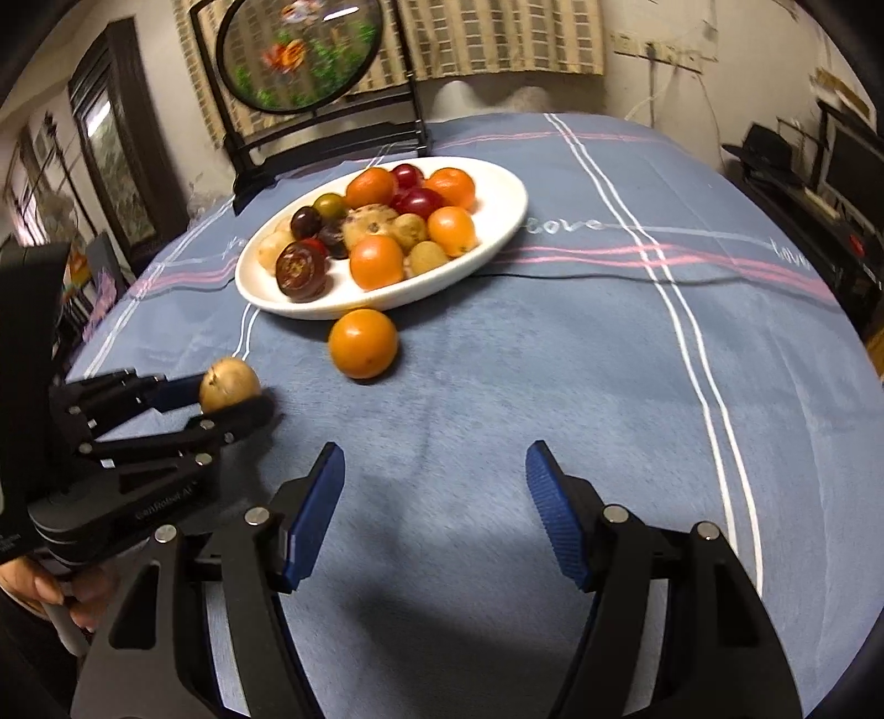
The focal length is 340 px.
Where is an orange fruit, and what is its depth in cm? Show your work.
Pixel: (363, 340)
Endpoints: (334, 363), (393, 324)
Span in pixels = sqrt((393 - 334)^2 + (363 - 324)^2) = 71 px
Physical span: about 3.8 cm
Distance from the camera = focal length * physical span / span in pixels = 340 * 3.8 / 71 = 18.2 cm
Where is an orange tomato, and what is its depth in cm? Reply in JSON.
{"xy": [452, 183], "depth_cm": 25.6}
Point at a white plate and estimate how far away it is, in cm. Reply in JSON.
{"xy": [501, 198], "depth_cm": 26.2}
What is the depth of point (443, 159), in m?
0.32
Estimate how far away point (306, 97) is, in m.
0.40
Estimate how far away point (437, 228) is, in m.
0.22
